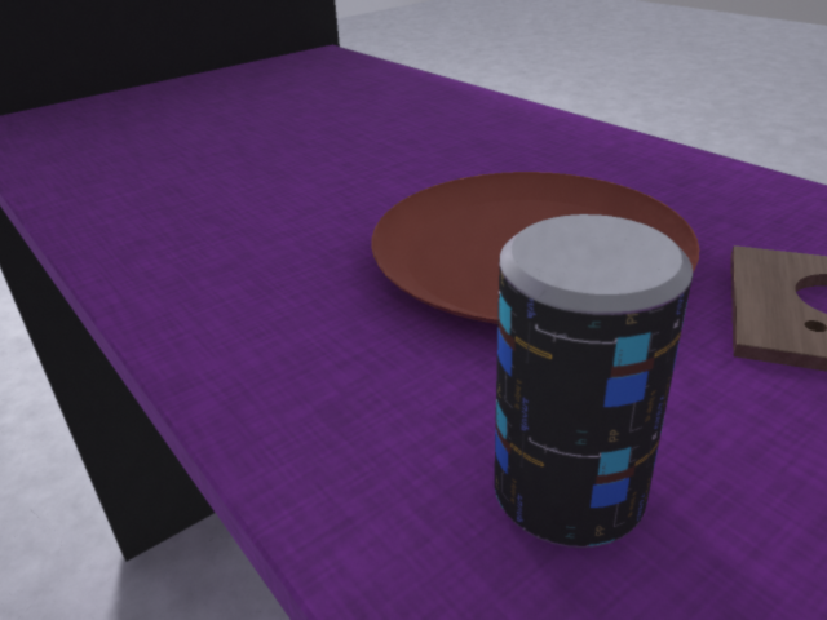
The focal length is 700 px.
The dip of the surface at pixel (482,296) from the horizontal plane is 0°.
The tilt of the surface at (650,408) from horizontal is 90°.
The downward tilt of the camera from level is 33°.
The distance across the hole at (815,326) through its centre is 0.5 inches.
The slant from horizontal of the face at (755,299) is 0°.
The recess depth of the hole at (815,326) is 0.2 inches.
